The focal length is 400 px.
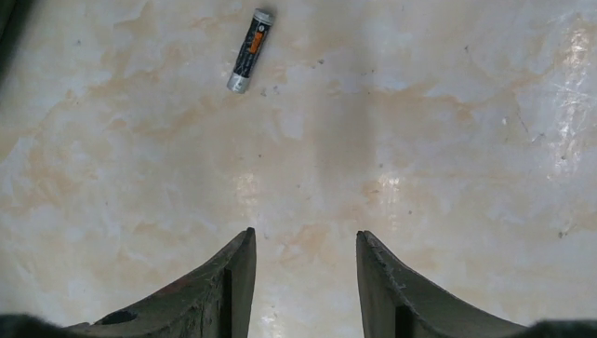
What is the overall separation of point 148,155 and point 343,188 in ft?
0.40

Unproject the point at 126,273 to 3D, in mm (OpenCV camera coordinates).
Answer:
(-123, 75, 291)

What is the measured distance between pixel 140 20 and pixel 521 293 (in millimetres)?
254

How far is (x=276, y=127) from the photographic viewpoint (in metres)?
0.22

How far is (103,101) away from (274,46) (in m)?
0.12

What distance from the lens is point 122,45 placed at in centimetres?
23.3

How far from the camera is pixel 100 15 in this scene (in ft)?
0.76

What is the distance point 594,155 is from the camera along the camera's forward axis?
0.582ft

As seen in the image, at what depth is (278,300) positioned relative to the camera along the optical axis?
0.26m

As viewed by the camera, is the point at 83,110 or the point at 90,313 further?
the point at 90,313

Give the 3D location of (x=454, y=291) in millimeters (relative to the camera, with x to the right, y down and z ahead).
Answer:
(88, 69, 220)

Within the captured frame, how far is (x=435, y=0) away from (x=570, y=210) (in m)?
0.12

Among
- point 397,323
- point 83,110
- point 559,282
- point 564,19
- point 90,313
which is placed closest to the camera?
point 397,323

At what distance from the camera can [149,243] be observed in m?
0.28

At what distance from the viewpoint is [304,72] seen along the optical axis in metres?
0.21

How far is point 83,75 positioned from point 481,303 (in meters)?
0.27

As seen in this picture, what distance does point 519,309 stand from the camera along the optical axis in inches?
8.32

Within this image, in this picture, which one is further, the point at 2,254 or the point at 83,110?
the point at 2,254

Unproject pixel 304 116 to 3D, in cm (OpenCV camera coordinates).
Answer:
(0.3, -2.7, 21.4)

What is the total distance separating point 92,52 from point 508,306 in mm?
277

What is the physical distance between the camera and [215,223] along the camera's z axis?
0.830 feet

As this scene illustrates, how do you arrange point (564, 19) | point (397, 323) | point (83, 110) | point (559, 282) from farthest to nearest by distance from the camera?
point (83, 110)
point (559, 282)
point (564, 19)
point (397, 323)

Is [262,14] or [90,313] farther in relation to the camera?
[90,313]
